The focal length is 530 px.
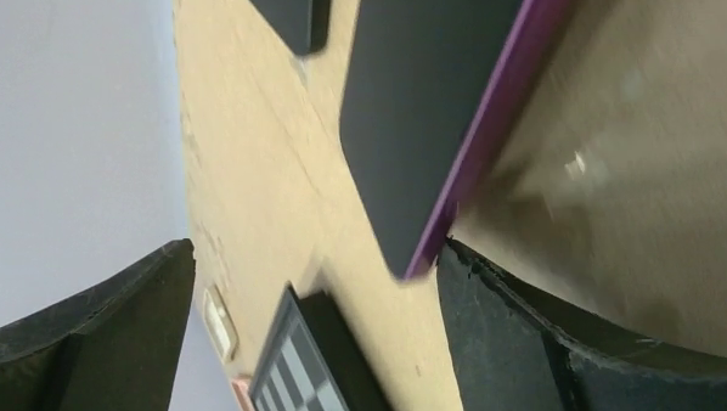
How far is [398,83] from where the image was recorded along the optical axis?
148mm

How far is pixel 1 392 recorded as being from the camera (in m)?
0.057

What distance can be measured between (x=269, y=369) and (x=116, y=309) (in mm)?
318

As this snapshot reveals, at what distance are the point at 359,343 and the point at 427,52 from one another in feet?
0.577

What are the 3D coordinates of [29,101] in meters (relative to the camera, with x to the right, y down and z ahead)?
(-0.284, -0.088, 0.419)

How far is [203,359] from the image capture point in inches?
36.81

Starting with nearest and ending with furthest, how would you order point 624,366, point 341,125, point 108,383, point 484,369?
point 624,366
point 108,383
point 484,369
point 341,125

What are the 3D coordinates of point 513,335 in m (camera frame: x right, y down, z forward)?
(0.026, 0.022, 0.094)

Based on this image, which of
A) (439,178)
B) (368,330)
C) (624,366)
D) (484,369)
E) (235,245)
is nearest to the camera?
(624,366)

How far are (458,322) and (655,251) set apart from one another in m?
0.044

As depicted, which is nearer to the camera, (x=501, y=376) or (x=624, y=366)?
(x=624, y=366)

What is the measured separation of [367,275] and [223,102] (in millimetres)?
175

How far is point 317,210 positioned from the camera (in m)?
0.261

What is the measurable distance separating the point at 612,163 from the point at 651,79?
19 millimetres

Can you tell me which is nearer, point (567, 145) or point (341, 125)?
point (567, 145)

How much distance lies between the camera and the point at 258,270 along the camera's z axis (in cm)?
40.8

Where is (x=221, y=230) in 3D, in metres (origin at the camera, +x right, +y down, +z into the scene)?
(-0.132, 0.023, 0.481)

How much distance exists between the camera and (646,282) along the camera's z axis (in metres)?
0.116

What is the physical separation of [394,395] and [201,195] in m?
0.333

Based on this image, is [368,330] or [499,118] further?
[368,330]

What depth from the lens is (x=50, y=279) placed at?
0.679 m

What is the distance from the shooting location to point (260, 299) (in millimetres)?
437

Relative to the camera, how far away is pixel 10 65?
15.04 inches
